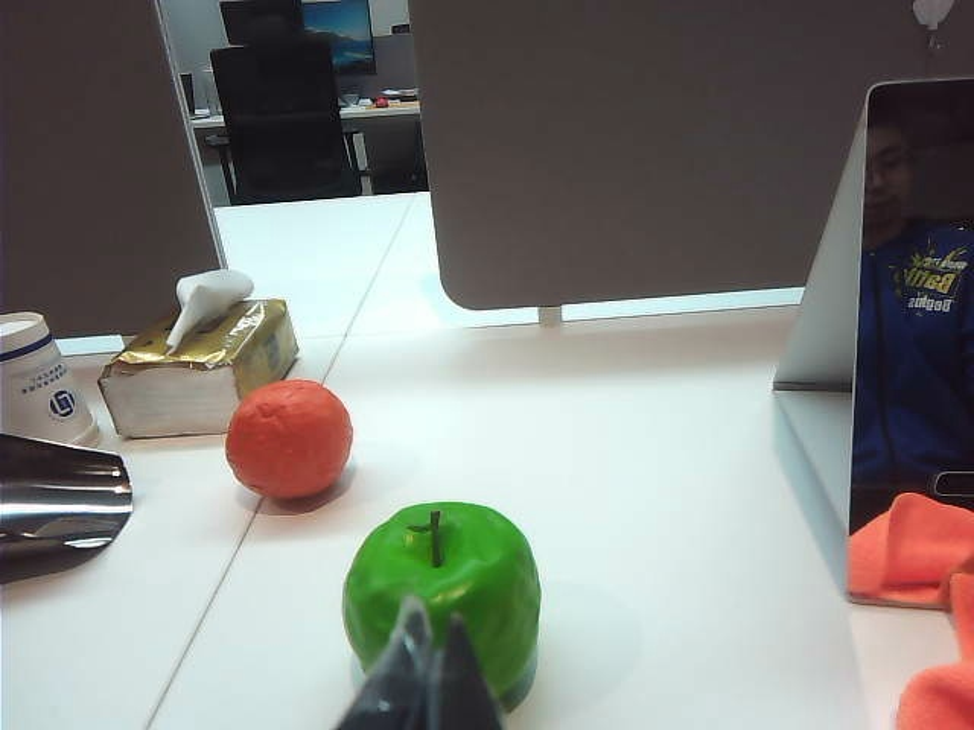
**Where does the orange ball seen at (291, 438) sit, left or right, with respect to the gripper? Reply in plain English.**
Left, as far as I can tell.

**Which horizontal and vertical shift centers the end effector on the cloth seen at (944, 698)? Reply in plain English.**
Move the gripper 0.166 m to the right and 0.143 m down.

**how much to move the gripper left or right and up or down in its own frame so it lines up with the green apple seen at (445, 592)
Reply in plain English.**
In the end effector's frame, pointing the fingers straight at the green apple seen at (445, 592) calls for a shift of 0.011 m to the left and 0.111 m down.

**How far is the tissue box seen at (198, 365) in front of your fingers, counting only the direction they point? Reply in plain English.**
About 0.359 m along the axis.

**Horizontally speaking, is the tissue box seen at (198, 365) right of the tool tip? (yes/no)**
no

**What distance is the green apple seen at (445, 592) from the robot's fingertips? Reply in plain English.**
Looks like 0.159 m.

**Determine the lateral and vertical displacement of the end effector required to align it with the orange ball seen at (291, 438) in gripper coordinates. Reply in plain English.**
The sideways and vertical offset from the gripper's axis to the orange ball seen at (291, 438) is 0.110 m to the left and 0.145 m down.

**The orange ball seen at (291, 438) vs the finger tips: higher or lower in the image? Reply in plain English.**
In the image, the orange ball seen at (291, 438) appears higher than the finger tips.

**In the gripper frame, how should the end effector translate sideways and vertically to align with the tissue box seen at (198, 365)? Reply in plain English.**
The sideways and vertical offset from the gripper's axis to the tissue box seen at (198, 365) is 0.206 m to the left and 0.156 m down.

